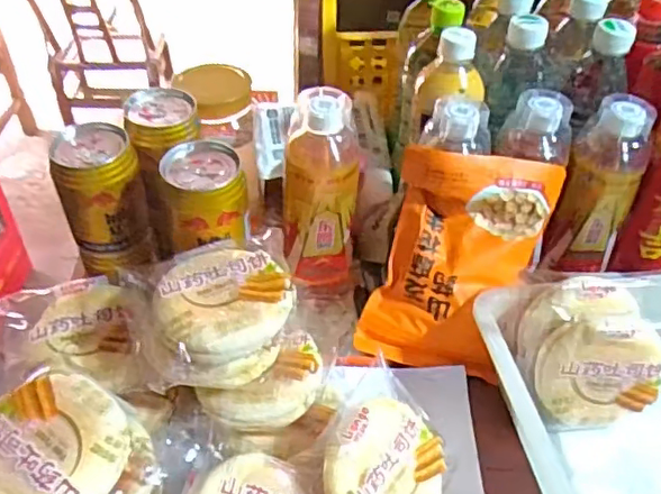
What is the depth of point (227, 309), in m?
0.429
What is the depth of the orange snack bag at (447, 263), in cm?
54.9
